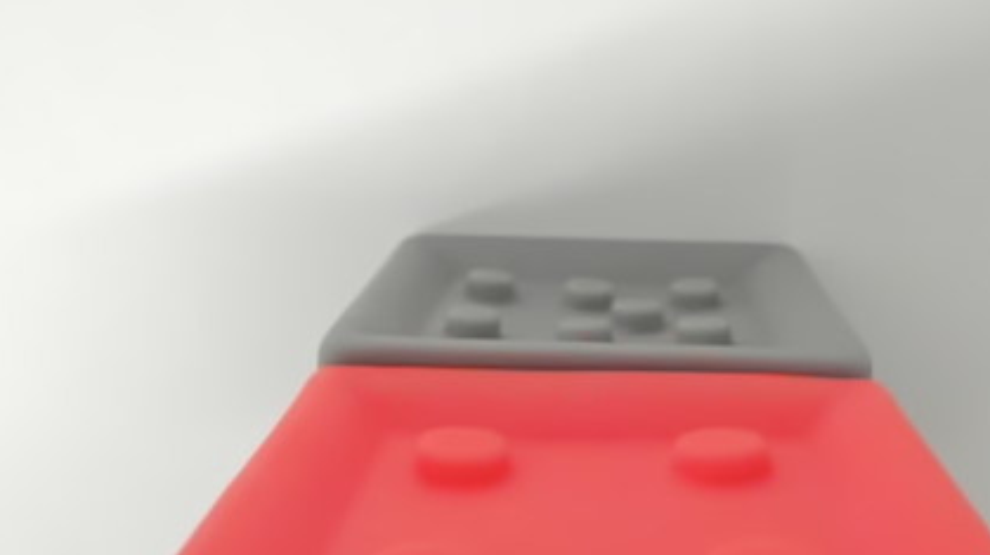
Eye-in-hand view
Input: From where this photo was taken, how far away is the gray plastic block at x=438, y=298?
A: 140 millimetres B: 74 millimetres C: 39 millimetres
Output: A
